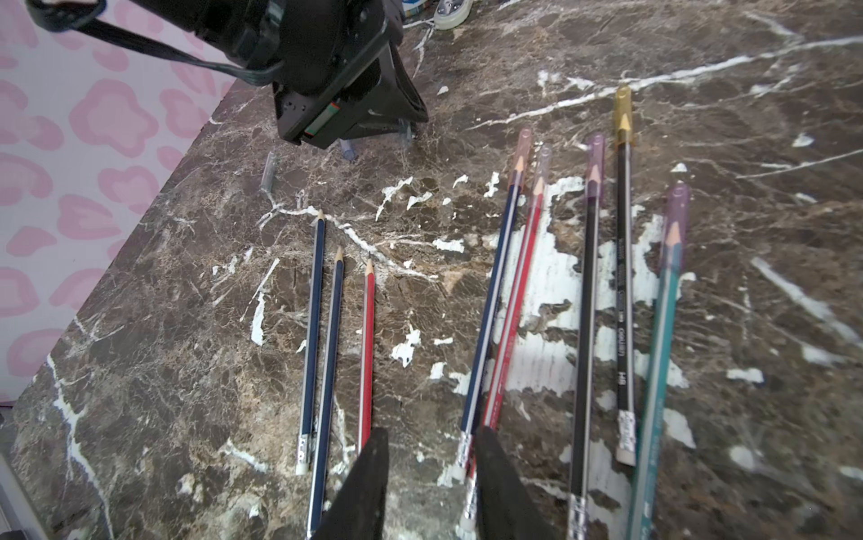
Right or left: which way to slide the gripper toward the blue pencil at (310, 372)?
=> left
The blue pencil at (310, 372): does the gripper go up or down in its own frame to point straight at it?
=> down
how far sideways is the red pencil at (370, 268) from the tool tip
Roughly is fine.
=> left 43 millimeters
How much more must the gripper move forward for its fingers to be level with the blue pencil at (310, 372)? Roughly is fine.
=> 85 millimeters
